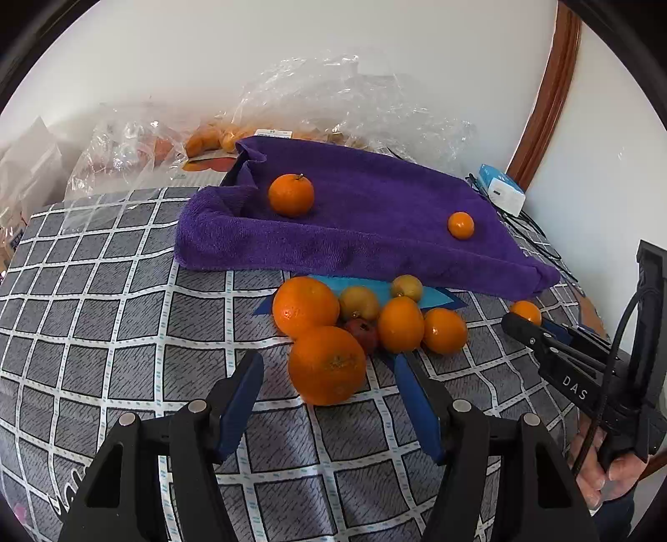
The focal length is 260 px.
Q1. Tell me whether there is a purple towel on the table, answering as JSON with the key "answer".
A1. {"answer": "yes"}

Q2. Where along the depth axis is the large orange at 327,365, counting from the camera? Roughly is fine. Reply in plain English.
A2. Seen from the camera, the large orange at 327,365 lies at a depth of 11 centimeters.

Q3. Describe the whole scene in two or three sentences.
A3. A table covered with a grey and white checked cloth holds a cluster of oranges and a few smaller brownish fruits, with a purple towel behind them that has two orange fruits on it. Clear plastic bags, some with orange fruit inside, sit at the back near a white wall. Black gripper jaws with blue pads reach in from the bottom, and a hand holds another black device on the right.

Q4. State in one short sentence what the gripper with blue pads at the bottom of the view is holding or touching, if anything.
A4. The gripper's jaws are open and it isn't holding anything.

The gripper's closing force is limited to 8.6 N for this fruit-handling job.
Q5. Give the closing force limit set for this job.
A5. 8.6 N

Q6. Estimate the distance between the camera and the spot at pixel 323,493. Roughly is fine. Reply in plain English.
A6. In camera coordinates, the spot at pixel 323,493 has a depth of 9 centimeters.

